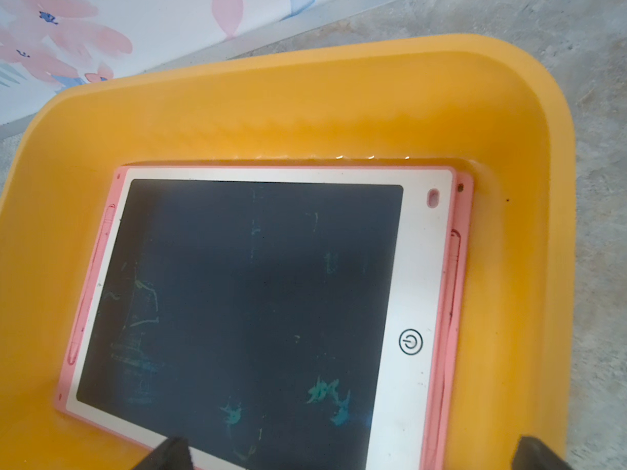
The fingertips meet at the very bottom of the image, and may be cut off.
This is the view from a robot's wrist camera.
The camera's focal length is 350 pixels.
the tablet located at (266, 327) offset left or right of the gripper (inches; count right as positive) = -2.3
